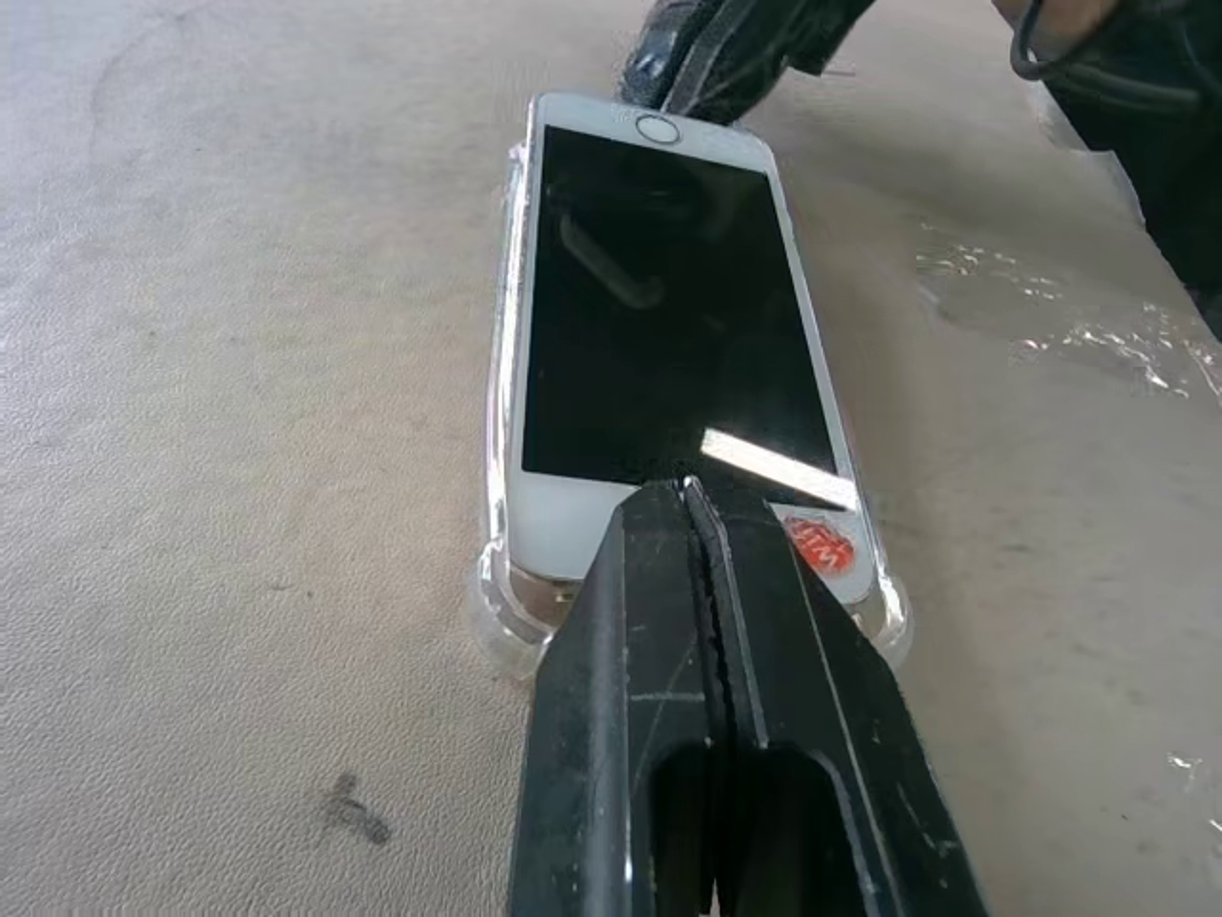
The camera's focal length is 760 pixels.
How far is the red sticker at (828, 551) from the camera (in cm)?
11.1
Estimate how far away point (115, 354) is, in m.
0.12
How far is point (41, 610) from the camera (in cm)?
9.0
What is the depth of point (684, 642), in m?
0.06
